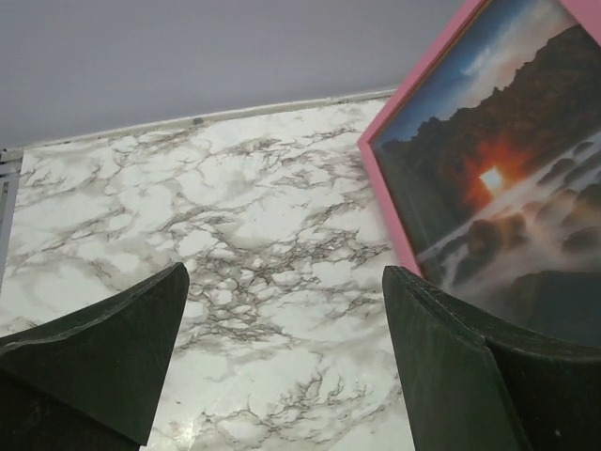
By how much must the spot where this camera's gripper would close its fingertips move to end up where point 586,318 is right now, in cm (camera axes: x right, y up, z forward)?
(25.0, -5.8, 16.3)

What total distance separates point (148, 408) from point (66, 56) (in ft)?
2.010

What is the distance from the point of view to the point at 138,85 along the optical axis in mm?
612

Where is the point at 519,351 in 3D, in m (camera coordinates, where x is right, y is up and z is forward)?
(0.037, -0.021, 0.062)

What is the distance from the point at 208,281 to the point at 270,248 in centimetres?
10.2

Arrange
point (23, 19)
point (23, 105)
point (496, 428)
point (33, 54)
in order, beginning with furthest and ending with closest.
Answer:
point (23, 105) > point (33, 54) > point (23, 19) > point (496, 428)

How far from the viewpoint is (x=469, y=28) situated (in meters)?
0.409

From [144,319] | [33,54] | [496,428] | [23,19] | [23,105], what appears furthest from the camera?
[23,105]

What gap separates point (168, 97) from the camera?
2.117 feet

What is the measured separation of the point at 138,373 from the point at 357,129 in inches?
25.52

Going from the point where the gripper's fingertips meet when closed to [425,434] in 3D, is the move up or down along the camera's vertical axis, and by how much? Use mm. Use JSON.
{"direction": "down", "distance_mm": 39}

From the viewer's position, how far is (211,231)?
22.04 inches

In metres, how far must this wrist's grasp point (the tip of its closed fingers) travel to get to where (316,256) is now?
0.399

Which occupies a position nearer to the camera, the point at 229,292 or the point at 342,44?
the point at 229,292

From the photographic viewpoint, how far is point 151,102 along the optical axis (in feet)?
2.117

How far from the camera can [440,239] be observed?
1.475 feet

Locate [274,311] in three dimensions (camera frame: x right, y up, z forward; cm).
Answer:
(-3.8, -11.0, 50.0)

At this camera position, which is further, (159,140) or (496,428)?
(159,140)

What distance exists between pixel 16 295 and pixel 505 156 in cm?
63.1

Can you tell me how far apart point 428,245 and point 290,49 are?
16.20 inches

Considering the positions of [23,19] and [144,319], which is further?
[23,19]

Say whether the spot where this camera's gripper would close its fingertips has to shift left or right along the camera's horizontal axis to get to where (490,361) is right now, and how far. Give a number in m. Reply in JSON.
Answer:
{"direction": "right", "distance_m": 0.041}

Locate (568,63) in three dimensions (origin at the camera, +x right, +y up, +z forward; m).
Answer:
(0.239, 0.150, 0.327)

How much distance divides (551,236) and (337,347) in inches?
10.85

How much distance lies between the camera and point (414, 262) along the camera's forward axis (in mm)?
487

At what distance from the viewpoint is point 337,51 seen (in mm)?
659

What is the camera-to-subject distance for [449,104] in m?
0.437
